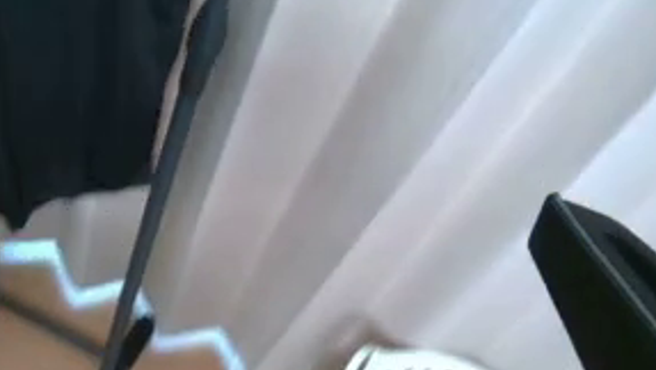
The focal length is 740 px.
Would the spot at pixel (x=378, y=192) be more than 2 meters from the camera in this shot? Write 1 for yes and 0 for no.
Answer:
0
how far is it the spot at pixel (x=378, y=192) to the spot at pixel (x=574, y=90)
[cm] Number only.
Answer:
29.6
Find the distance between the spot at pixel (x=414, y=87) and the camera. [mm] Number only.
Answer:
909
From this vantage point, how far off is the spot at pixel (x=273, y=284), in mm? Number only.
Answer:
1266
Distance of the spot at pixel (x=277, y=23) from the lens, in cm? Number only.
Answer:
89.4
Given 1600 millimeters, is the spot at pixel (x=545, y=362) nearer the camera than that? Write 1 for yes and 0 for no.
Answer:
1
